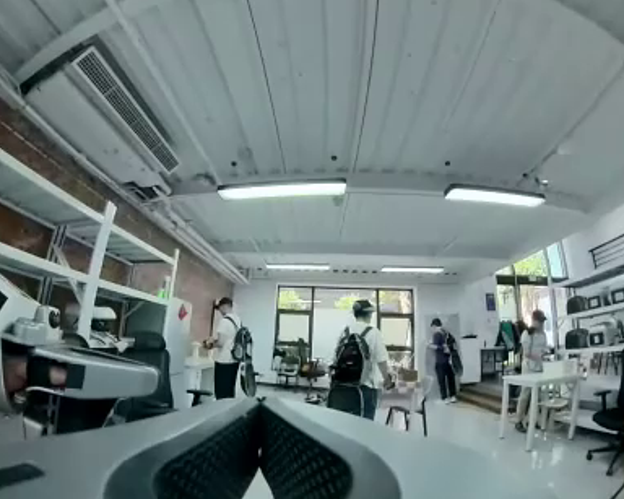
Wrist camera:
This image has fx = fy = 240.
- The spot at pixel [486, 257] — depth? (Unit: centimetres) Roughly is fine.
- Its depth is about 411 centimetres.
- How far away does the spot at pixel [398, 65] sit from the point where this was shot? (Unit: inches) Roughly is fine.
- Around 59 inches.
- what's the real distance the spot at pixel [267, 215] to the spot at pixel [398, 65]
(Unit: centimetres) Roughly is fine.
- 244 centimetres or so.
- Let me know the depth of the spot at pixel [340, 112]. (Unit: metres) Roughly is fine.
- Roughly 1.92 metres.
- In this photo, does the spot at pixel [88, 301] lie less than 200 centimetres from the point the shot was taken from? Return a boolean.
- true
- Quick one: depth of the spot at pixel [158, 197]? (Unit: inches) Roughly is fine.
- About 90 inches from the camera.
